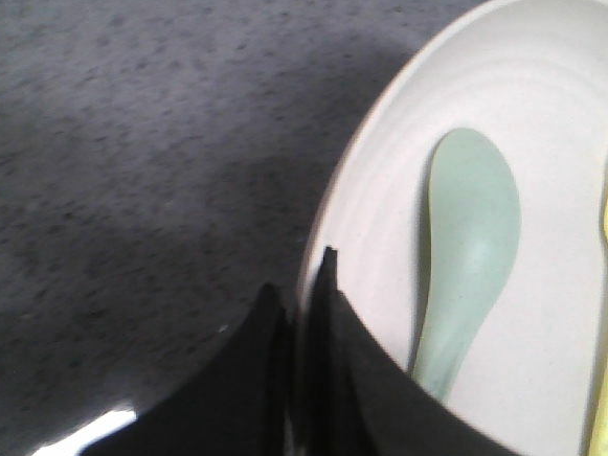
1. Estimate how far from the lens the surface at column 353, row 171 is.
13.9 cm
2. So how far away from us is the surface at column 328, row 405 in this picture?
8.3 cm
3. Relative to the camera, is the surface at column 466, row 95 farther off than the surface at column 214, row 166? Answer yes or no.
No
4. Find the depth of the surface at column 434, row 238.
17.0 cm
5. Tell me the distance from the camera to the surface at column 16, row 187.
17.5 cm
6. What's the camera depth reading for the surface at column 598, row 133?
20.4 cm
